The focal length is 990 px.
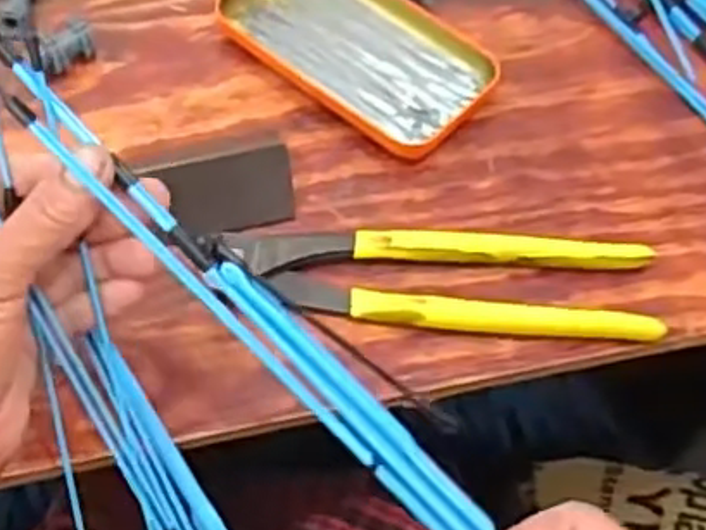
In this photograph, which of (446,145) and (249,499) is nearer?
(446,145)

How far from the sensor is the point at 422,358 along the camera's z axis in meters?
0.455

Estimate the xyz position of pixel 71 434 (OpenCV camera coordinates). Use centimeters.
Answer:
(-11.8, 7.1, 40.2)

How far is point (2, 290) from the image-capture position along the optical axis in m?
0.323

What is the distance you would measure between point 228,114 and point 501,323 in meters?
0.180

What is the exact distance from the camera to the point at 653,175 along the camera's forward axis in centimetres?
51.6

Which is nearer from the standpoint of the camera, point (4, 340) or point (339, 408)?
point (4, 340)

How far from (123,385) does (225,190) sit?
0.400 ft

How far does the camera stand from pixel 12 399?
0.341 meters

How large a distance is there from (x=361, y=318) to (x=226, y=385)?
0.226 feet

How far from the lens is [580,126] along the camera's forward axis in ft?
1.733

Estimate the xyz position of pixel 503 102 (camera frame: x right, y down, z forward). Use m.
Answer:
(0.077, -0.085, 0.533)

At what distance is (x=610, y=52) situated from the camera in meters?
0.555

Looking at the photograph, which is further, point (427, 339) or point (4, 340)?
point (427, 339)

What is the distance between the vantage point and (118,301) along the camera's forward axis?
1.213 feet

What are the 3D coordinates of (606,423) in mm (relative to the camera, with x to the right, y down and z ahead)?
(259, 165, 1083)

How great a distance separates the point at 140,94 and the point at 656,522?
0.597 meters

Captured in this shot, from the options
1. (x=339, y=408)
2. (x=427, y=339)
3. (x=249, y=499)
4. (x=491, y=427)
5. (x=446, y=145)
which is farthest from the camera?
(x=491, y=427)

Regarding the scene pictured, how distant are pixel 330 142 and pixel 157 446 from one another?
18.7 cm

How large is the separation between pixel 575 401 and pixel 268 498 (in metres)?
0.485

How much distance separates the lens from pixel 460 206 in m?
0.495

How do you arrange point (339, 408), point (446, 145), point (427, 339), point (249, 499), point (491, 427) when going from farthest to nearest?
point (491, 427) → point (249, 499) → point (446, 145) → point (427, 339) → point (339, 408)

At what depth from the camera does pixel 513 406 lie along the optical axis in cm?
104.6
